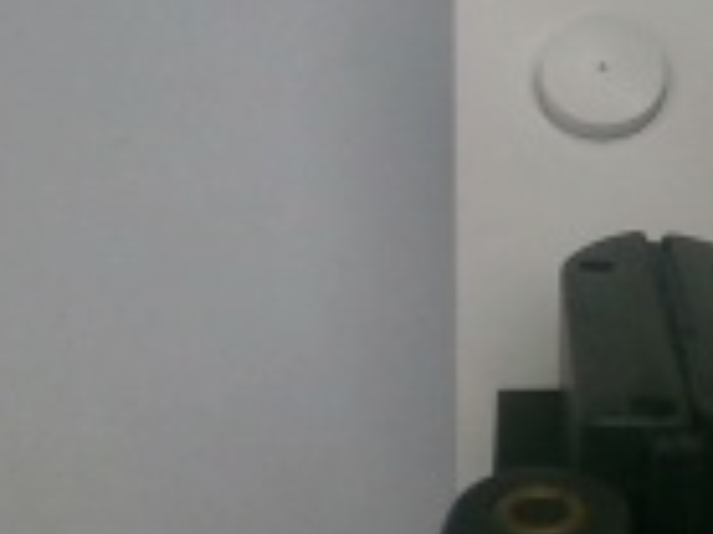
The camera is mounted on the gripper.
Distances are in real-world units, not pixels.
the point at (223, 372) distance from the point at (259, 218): 2.2 centimeters
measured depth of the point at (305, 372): 14.7 centimeters
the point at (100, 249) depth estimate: 15.7 centimeters
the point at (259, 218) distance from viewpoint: 15.6 centimeters
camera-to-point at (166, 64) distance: 16.7 centimeters
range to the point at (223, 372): 14.9 centimeters
